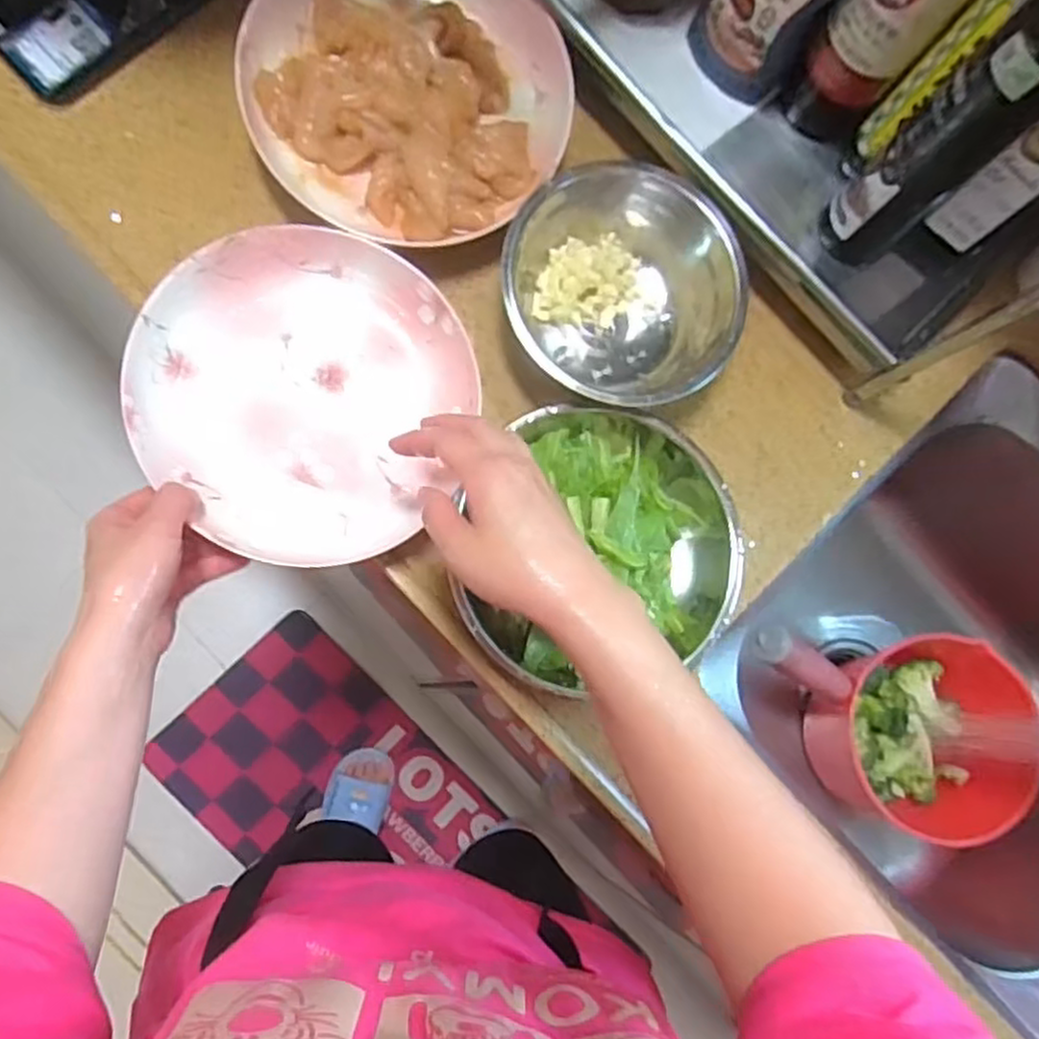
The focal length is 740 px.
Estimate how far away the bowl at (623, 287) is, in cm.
47.8
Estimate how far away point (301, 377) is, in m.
0.443
